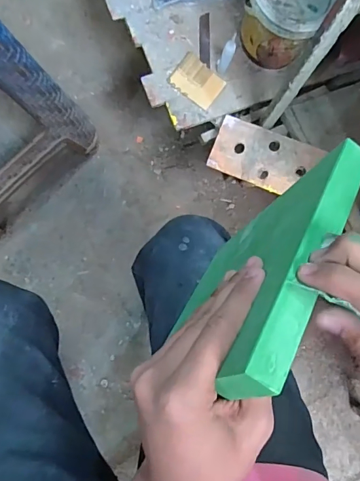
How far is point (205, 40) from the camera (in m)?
0.687
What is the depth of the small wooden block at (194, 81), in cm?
68.6
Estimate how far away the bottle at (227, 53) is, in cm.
65.5
